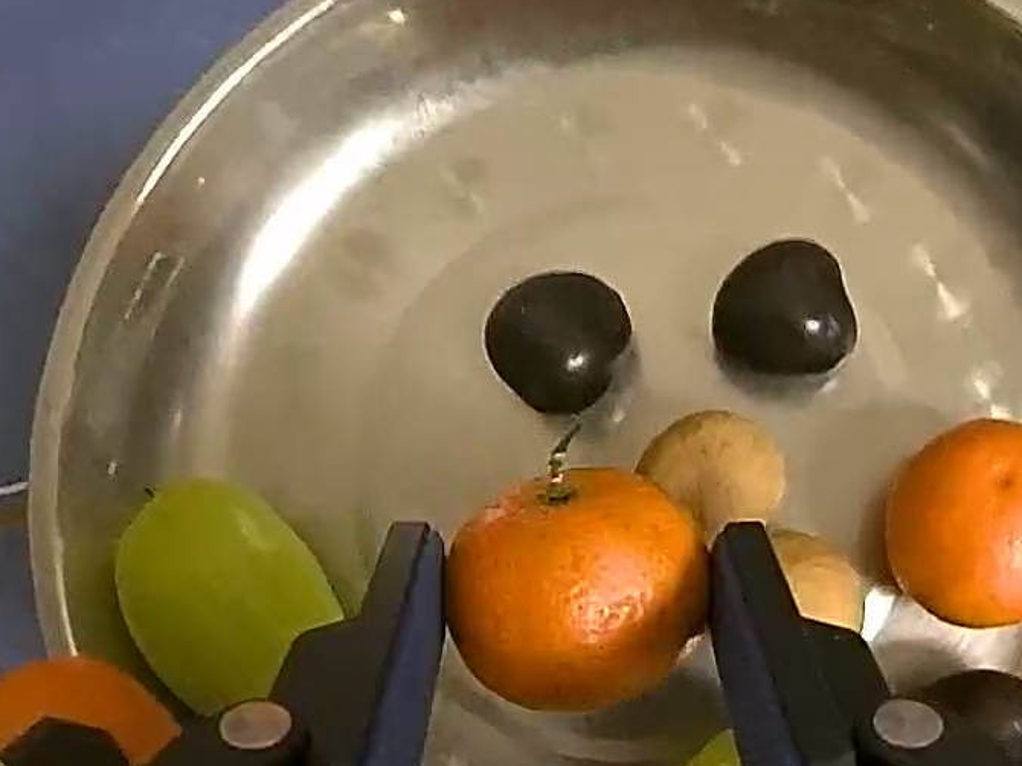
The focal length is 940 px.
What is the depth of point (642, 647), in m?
0.110
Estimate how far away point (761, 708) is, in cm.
8.7
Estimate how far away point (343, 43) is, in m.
0.195
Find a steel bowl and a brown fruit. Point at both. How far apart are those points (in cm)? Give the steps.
Steel bowl: at (633, 84), depth ≈ 20.3 cm
Brown fruit: at (719, 463), depth ≈ 15.4 cm
Offset in the image plane ≈ 7.6 cm
Depth offset = 20.3 − 15.4 = 4.9 cm
Total distance = √(offset in the image plane² + depth offset²) = √(7.6² + 4.9²) = 9.0 cm
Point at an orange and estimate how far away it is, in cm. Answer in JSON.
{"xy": [990, 518], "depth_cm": 13.6}
